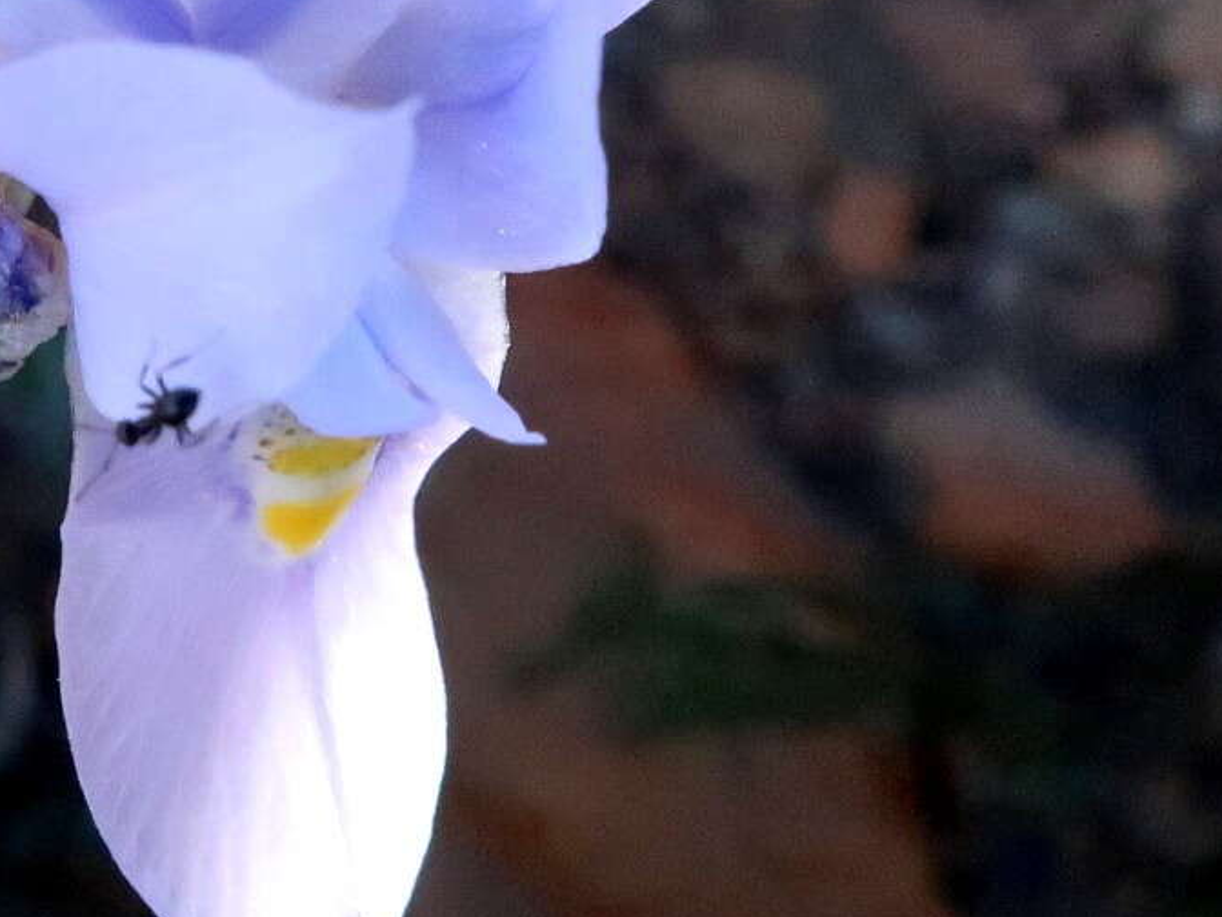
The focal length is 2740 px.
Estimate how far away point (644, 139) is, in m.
0.20
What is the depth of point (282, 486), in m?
0.10
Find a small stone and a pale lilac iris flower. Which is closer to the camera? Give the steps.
Small stone: at (1019, 483), depth ≈ 18.0 cm
Pale lilac iris flower: at (86, 31), depth ≈ 9.9 cm
Comparison: 9.9 < 18.0
Closer: pale lilac iris flower
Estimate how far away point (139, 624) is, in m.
0.10
